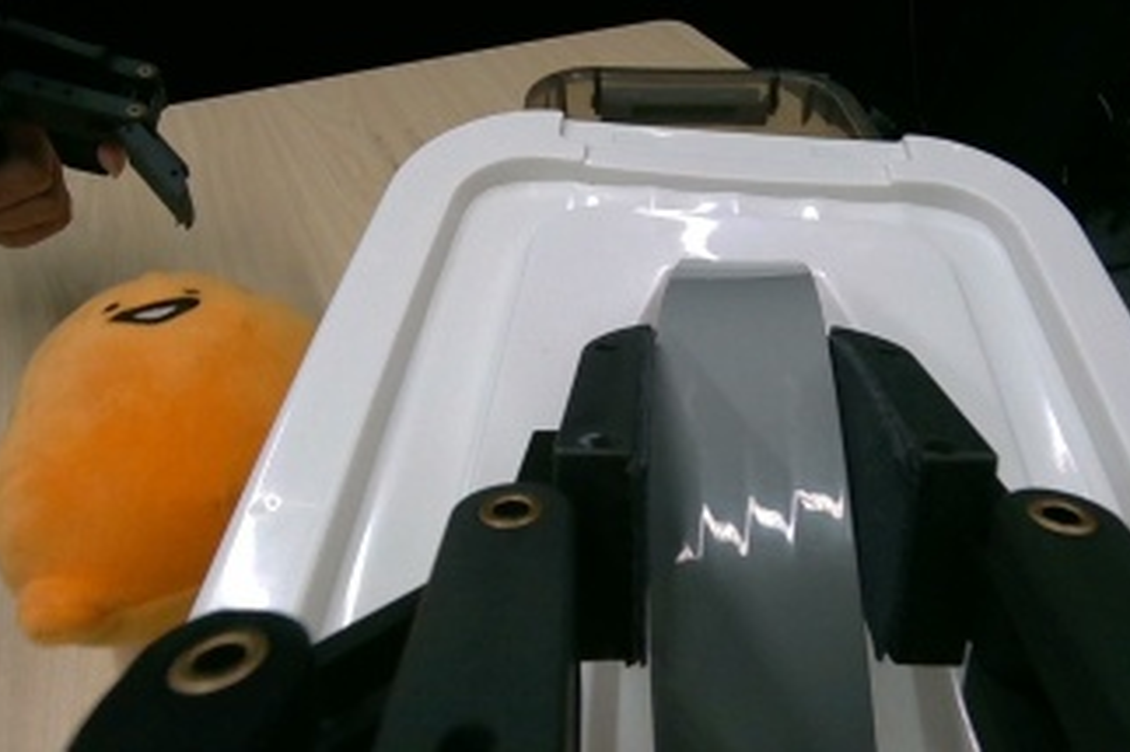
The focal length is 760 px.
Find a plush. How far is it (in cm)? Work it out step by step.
Location: (138, 438)
Edges: (44, 641), (201, 275)
Apparent span = √((201 - 44)² + (641 - 275)²) = 398 px
Physical span ≈ 13.5 cm
Depth = focal length × physical span / apparent span = 760 × 13.5 / 398 = 25.8 cm
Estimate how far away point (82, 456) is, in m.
0.240
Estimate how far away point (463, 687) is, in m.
0.049
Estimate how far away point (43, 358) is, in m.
0.268
